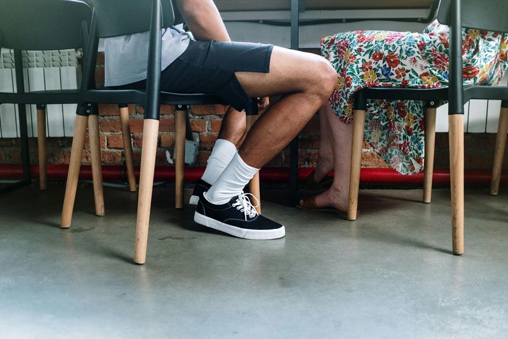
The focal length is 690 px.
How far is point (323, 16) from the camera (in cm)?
282.4
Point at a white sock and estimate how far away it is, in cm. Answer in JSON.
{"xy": [231, 181], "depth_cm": 206.4}
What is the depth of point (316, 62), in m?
1.994
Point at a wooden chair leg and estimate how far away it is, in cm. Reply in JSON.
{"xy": [145, 187], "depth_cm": 182.1}
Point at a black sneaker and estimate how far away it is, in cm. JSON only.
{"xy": [237, 218], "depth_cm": 206.8}
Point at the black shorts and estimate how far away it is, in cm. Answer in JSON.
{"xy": [213, 70], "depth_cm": 193.4}
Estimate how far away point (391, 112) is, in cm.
235.9
